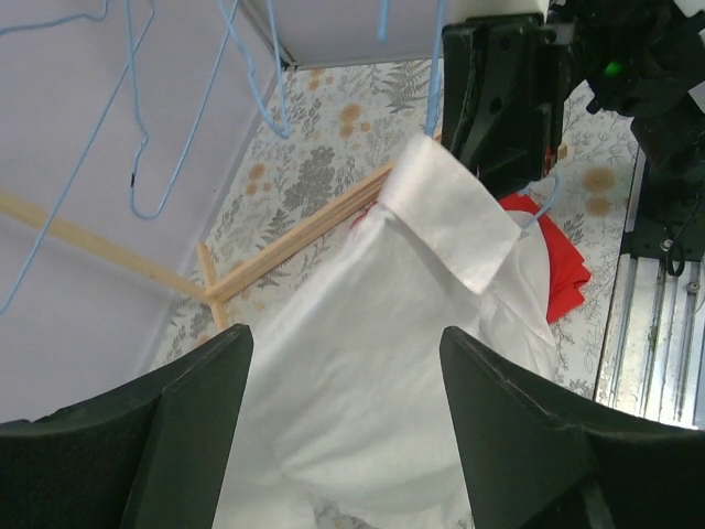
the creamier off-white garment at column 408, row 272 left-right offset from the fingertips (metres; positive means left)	-0.03
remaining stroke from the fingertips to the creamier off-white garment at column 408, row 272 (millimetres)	75
